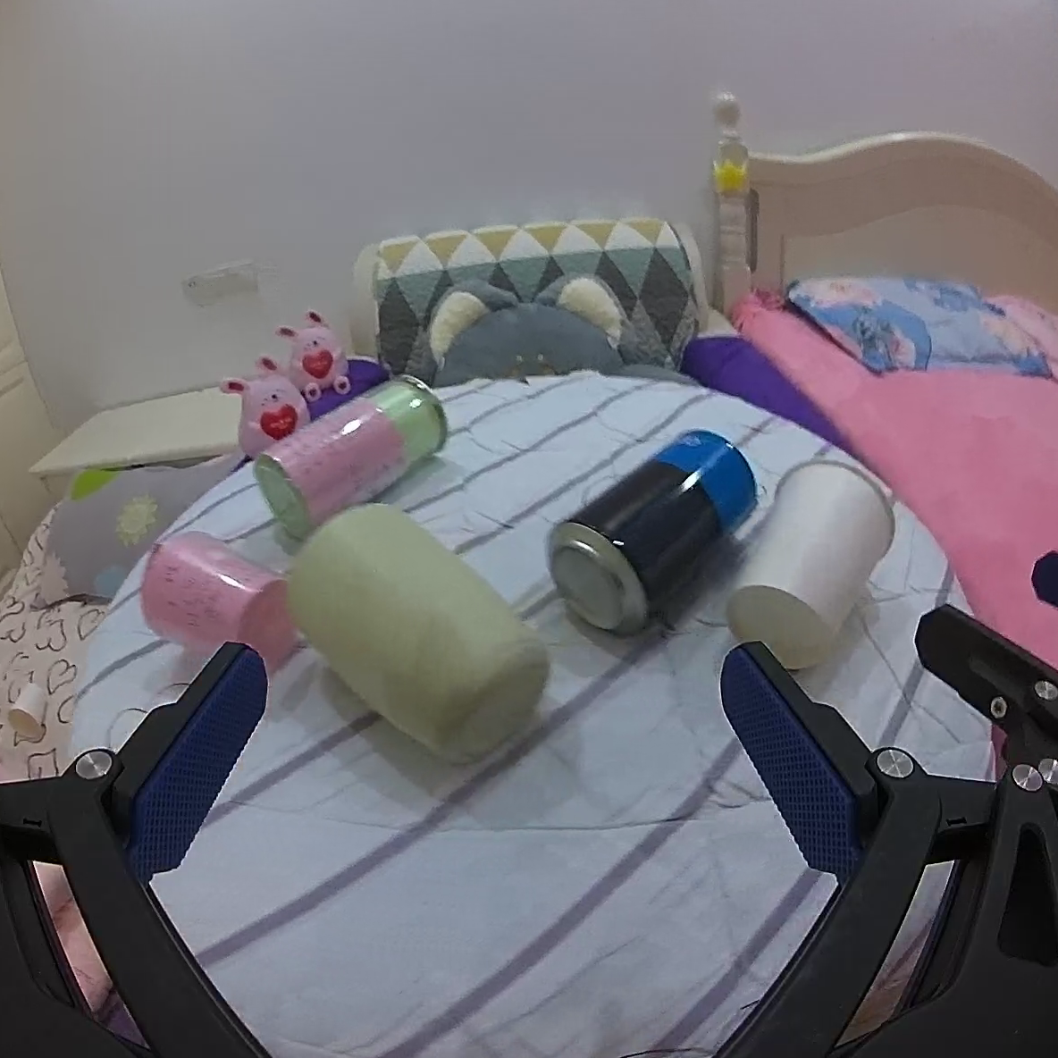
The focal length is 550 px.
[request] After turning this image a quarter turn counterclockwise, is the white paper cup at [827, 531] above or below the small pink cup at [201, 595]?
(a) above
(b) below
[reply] a
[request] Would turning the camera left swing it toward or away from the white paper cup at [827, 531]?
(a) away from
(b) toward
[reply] a
